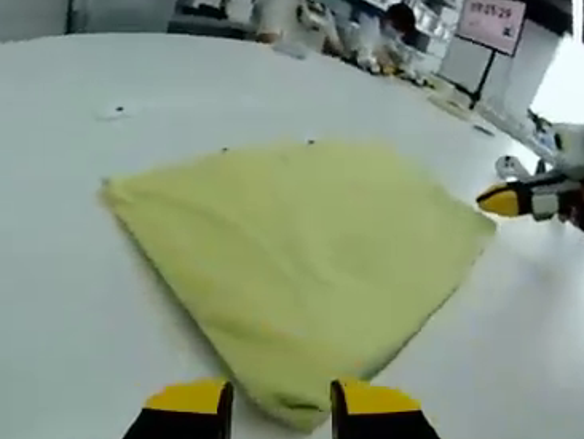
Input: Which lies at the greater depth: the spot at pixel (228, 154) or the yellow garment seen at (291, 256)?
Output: The farther one is the spot at pixel (228, 154).
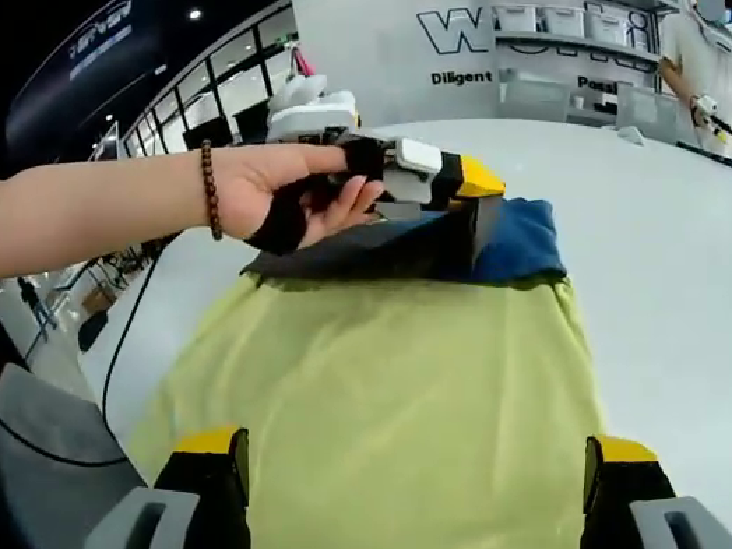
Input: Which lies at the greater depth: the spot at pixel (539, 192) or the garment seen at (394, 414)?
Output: The farther one is the spot at pixel (539, 192).
